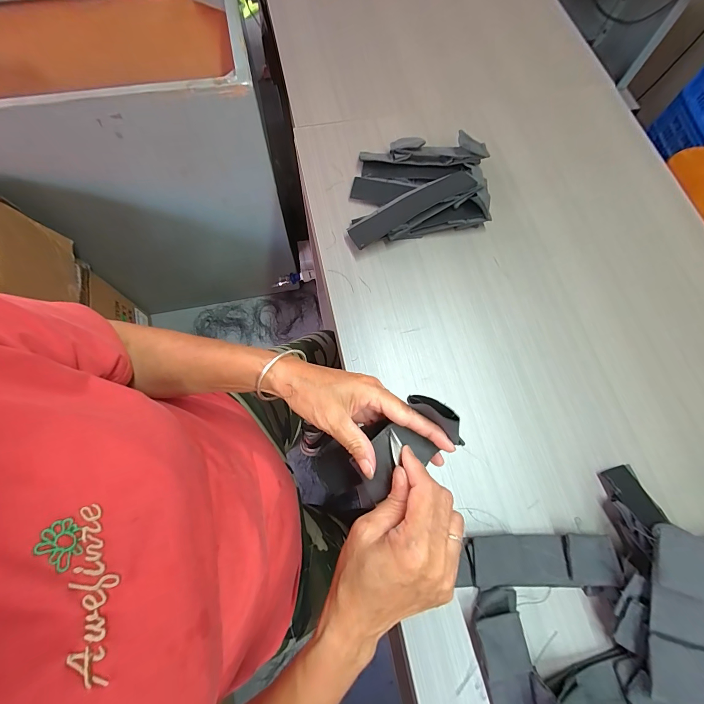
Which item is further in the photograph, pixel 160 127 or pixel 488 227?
pixel 160 127

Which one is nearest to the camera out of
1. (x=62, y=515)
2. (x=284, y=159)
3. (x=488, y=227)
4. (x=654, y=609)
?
(x=62, y=515)

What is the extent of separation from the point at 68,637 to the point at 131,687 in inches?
1.85

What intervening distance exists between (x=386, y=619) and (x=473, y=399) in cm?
25.8

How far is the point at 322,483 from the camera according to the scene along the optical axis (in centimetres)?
107.8

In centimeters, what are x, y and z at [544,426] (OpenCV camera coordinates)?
(23.6, 9.0, 40.5)

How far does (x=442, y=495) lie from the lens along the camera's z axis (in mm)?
252

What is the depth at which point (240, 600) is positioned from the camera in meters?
0.28

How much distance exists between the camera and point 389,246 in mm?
488

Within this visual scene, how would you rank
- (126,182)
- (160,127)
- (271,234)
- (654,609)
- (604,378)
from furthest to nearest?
(271,234), (126,182), (160,127), (604,378), (654,609)

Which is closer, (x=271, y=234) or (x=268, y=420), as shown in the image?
(x=268, y=420)

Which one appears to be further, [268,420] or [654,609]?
[268,420]

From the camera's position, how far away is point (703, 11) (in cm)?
122.2

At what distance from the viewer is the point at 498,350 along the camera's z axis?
439 millimetres

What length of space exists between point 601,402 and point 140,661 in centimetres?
50.4

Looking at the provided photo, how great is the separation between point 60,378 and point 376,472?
23.3cm

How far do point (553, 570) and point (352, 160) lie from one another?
1.974ft

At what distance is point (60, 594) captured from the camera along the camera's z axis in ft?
0.55

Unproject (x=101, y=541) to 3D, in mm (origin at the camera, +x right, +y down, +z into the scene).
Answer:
(-143, 107, 189)

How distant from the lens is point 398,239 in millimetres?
482

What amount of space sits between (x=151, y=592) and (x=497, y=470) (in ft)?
1.15

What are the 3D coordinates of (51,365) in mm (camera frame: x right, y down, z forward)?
(-184, 8, 203)

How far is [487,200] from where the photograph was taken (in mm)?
464
